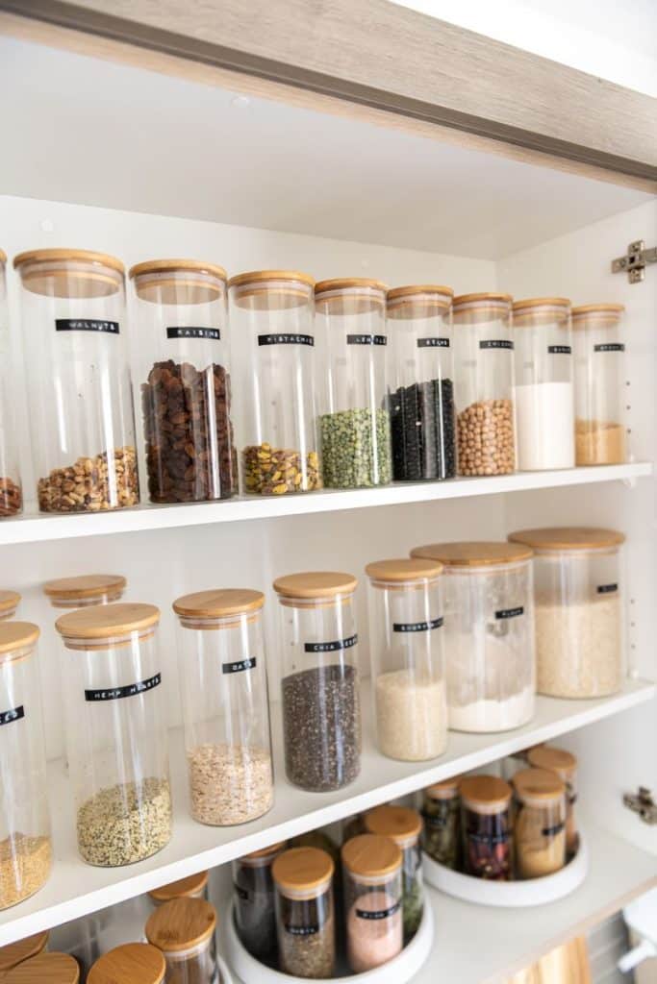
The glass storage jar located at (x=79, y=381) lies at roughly 800 millimetres from the camera.
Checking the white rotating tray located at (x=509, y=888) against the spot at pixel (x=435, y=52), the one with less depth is the spot at pixel (x=435, y=52).
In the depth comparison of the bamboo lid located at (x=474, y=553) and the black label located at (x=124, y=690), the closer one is the black label.
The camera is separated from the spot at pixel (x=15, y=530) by 734 millimetres.
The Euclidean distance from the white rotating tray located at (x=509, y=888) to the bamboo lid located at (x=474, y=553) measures 406 millimetres.
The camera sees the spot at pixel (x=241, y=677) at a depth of 898 millimetres.
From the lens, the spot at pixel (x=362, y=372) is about 940 millimetres away.
